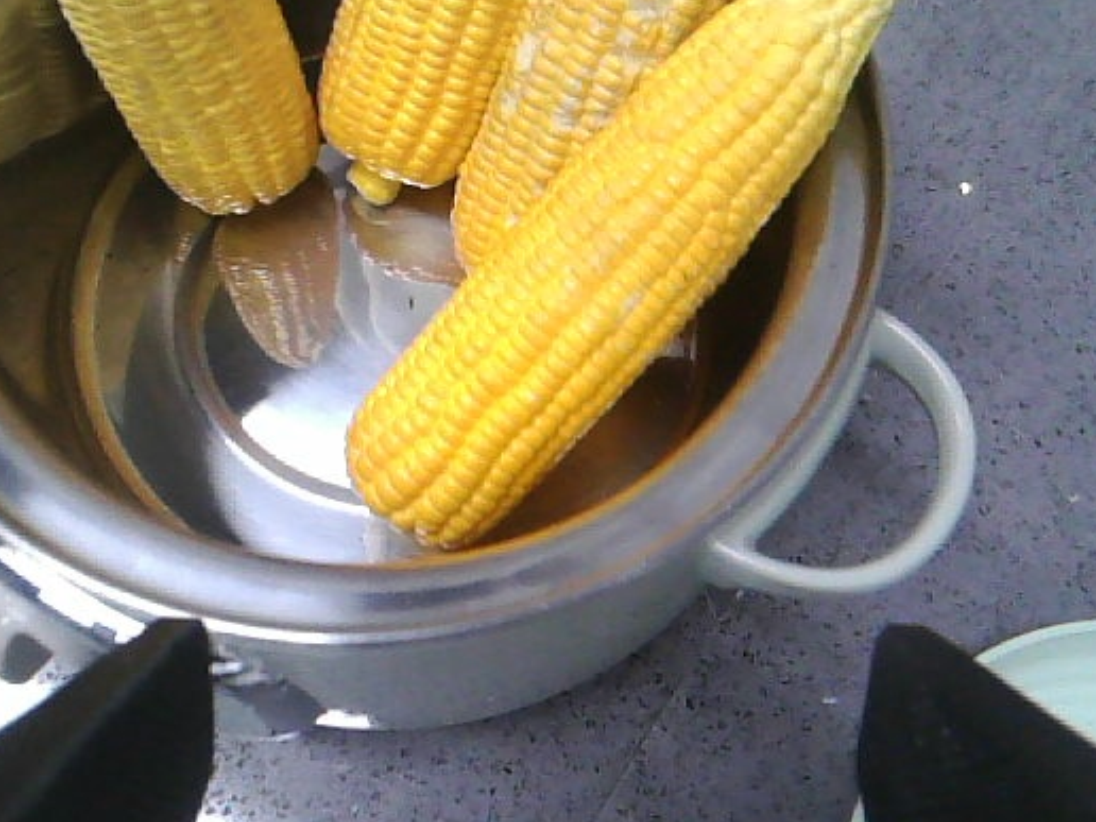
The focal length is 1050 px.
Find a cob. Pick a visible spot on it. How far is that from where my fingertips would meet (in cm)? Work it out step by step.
Where the fingertips would meet: at (549, 698), depth ≈ 12.0 cm
Cob: at (417, 43), depth ≈ 27.8 cm
Forward = object depth - fingertip depth = 27.8 - 12.0 = 15.8 cm
Right of the fingertips ≈ -3.4 cm
Down from the fingertips ≈ -13.3 cm
Straight-line distance = sqrt(forward^2 + right^2 + down^2) = sqrt(15.8^2 + (-3.4)^2 + (-13.3)^2) = 20.9 cm
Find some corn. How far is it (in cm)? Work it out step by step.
Position in the image: (187, 43)
Edges: (114, 102), (279, 13)
Span in pixels = sqrt((279 - 114)^2 + (102 - 13)^2) = 187 px
Actual span ≈ 4.8 cm
Depth = focal length * actual span / span in pixels = 1050 * 4.8 / 187 = 27.0 cm
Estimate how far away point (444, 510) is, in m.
0.25
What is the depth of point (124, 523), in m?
0.21
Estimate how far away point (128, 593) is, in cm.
20.3
